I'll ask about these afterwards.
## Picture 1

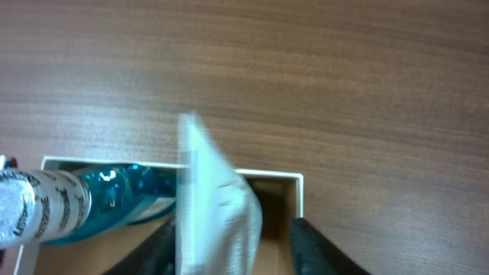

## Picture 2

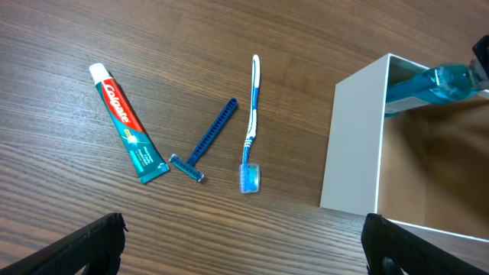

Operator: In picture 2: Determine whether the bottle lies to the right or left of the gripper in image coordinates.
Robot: right
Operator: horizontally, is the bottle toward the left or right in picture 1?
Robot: left
